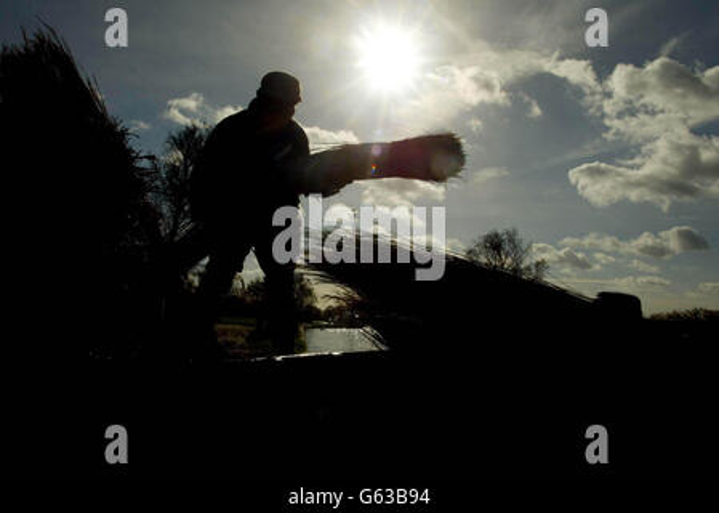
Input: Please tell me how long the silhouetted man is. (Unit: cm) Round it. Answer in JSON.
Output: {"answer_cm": 178}
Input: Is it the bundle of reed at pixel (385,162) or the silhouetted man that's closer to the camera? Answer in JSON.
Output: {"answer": "bundle of reed"}
